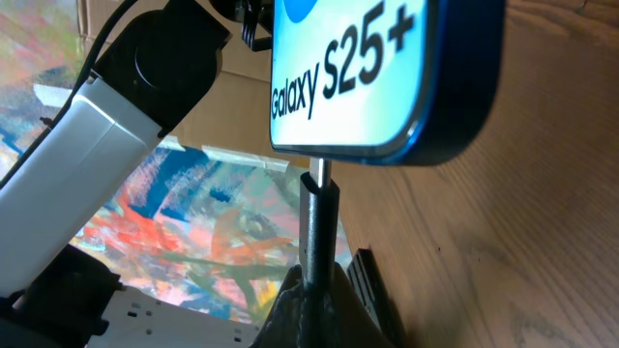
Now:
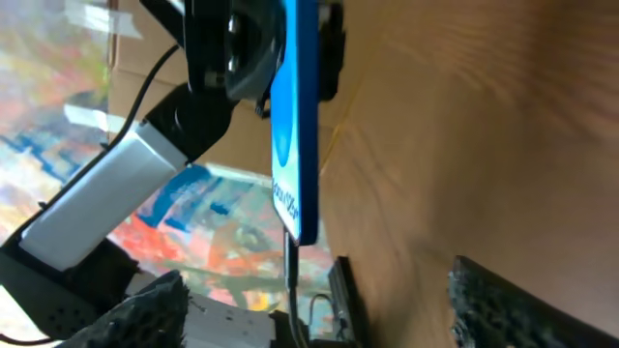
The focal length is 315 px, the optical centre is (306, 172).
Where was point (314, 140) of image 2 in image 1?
moved
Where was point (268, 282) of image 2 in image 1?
[276, 270]
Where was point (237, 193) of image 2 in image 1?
[238, 178]
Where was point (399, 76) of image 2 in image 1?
hidden
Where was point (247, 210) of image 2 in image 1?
[250, 195]
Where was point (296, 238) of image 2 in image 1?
moved
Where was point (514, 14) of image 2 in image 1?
out of view
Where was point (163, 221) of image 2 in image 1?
[160, 211]
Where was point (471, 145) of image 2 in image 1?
[550, 111]
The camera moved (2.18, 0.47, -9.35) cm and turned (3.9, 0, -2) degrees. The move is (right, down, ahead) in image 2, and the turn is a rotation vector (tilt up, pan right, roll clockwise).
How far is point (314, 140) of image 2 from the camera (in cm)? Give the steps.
Match in image 1: it moved, so can't triangulate
Depth ≈ 10.9 cm
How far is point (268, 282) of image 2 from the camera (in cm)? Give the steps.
Match in image 1: (276, 270)
Lens distortion: small
Corrected for the turn = (276, 270) rotated by (-3.9, 0, 2) degrees = (271, 293)
Parallax in y = 293 - 282 = 11 px
Pixels from centre = 293 - 172 = 121 px
Depth = (focal length × move down - pixels from centre × move ahead) / parallax = (315 × 0.47 - 121 × (-9.35)) / 11 = (148.05 - (-1131.35)) / 11 = 1279.4 / 11 = 116.3 cm
